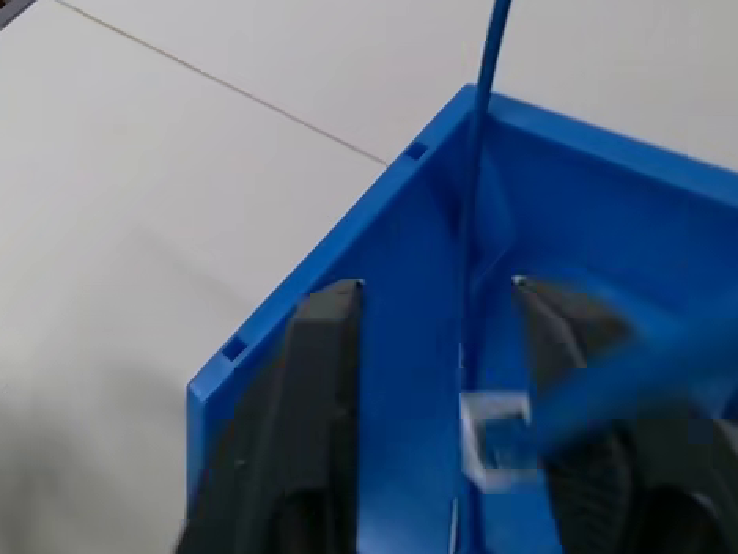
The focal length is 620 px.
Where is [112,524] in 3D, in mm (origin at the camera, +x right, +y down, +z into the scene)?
(-112, 108, 276)

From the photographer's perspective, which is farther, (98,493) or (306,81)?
(306,81)

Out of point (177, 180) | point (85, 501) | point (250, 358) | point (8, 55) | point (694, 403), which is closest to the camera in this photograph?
point (694, 403)

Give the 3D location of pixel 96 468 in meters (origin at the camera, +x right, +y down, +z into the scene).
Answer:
(-0.128, 0.090, 0.295)

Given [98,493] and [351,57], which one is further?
[351,57]

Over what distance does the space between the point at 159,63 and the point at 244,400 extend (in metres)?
0.471

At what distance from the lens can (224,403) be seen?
18.2 centimetres

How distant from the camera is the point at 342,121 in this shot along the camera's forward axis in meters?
0.359

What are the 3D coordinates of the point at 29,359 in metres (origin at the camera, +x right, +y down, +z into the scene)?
(-0.190, 0.046, 0.347)

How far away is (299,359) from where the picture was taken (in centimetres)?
7.2

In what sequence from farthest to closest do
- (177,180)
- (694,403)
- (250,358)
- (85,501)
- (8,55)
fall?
(8,55)
(177,180)
(85,501)
(250,358)
(694,403)

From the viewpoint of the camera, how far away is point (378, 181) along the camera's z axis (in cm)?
19.8

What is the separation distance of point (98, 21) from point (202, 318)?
38.1cm

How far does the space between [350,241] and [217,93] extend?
27.9 cm

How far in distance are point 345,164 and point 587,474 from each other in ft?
0.924

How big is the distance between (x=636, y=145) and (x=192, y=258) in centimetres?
24.5

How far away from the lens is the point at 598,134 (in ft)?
0.596

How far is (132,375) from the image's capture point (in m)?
0.316

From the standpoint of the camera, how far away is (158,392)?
0.304 metres

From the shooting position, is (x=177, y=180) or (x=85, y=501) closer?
(x=85, y=501)

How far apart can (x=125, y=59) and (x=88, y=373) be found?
0.978 feet

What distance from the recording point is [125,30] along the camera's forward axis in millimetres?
525

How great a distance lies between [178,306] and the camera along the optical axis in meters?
0.330
